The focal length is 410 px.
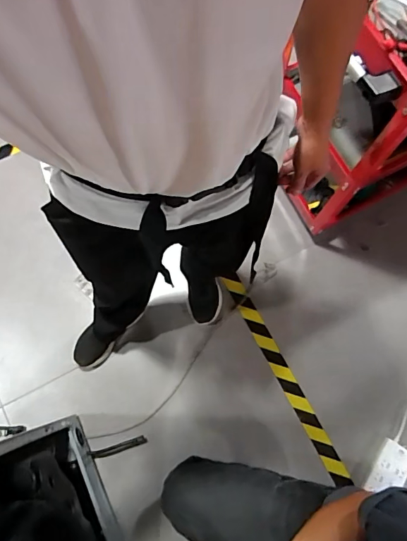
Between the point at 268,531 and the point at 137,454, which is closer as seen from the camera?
the point at 268,531

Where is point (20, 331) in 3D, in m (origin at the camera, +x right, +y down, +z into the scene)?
(-0.569, 0.191, 1.272)

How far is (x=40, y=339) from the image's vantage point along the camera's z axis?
1269mm

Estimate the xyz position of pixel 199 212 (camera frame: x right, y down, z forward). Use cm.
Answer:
(-0.4, -7.1, 50.3)

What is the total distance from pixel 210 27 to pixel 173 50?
2.7cm

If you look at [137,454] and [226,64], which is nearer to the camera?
[226,64]

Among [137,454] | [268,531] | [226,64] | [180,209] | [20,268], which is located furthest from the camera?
[20,268]

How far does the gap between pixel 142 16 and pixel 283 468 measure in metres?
1.19

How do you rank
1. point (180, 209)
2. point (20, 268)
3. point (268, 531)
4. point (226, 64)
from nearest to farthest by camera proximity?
1. point (226, 64)
2. point (180, 209)
3. point (268, 531)
4. point (20, 268)

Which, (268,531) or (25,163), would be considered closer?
(268,531)

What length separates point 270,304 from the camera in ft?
4.16

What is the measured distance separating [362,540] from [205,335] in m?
0.67

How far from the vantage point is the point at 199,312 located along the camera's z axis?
124.1 cm

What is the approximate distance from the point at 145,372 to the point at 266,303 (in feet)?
1.40

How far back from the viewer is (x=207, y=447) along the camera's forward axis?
116.8 centimetres

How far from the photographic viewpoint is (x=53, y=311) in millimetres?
1284

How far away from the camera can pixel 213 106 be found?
0.29 meters

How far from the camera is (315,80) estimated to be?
49.5 cm

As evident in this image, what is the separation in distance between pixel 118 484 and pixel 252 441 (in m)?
0.40

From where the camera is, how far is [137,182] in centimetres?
39.2

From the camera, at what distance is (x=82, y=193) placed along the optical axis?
0.50 metres

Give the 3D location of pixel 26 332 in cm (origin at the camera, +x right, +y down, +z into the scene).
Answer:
(-54.9, 19.3, 127.2)

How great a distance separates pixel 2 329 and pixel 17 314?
62 mm
